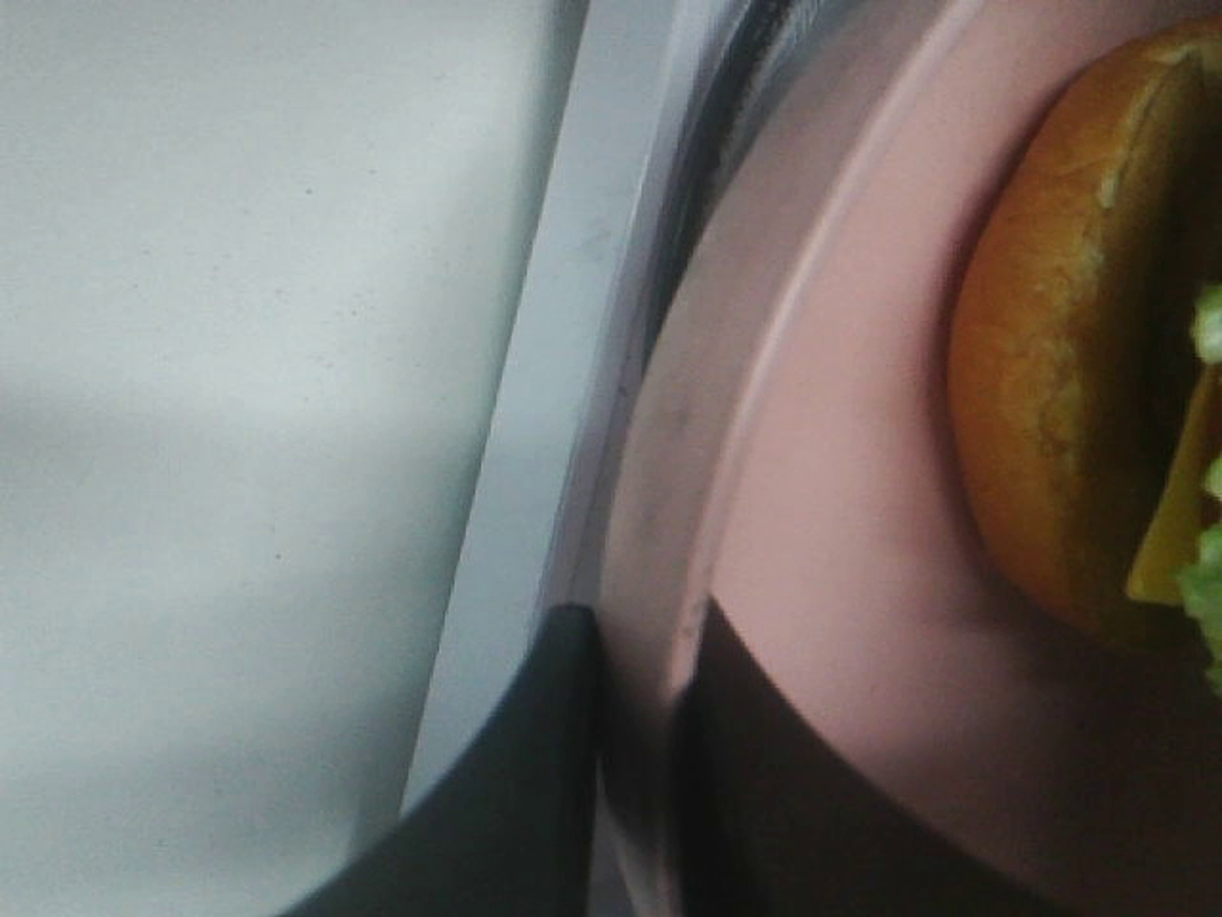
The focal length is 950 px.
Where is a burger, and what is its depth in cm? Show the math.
Pixel: (1060, 383)
Endpoints: (1083, 73), (1083, 631)
Size in the image = 631 − 73 = 558 px
Real size ≈ 8.4 cm
Depth = focal length × real size ÷ size in the image = 950 × 8.4 ÷ 558 = 14.3 cm
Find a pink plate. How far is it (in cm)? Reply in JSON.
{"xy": [841, 480], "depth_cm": 14.3}
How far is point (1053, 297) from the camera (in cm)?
13.8
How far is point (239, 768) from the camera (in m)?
0.192
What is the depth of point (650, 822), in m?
0.093
